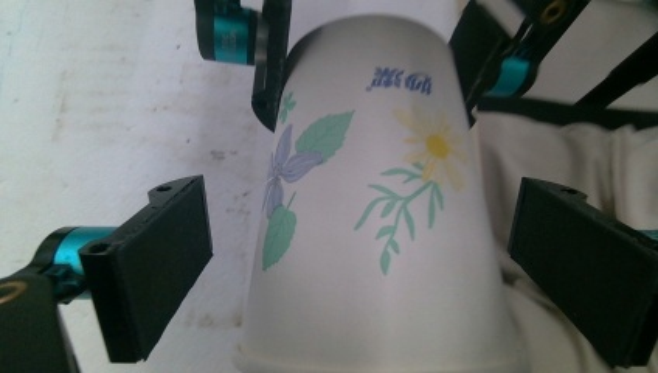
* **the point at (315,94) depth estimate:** 3.2 inches
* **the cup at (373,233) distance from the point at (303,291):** 0.7 inches
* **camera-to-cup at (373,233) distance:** 2.6 inches
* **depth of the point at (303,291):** 2.6 inches
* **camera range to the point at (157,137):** 8.2 inches
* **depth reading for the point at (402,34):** 3.3 inches
